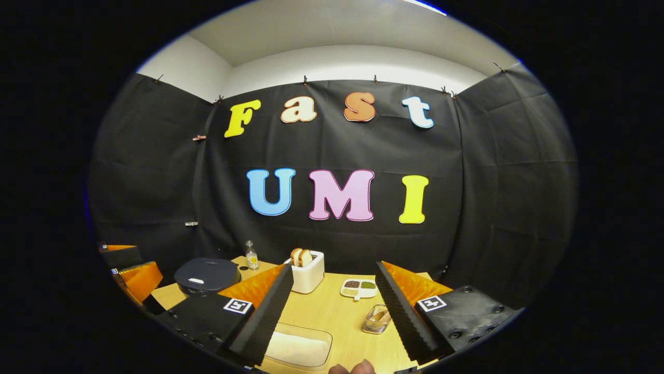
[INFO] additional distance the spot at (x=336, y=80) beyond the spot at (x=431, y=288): 33.7 in.
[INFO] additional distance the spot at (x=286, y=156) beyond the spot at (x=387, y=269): 31.2 in.
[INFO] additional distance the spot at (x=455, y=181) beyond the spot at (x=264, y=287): 30.0 in.
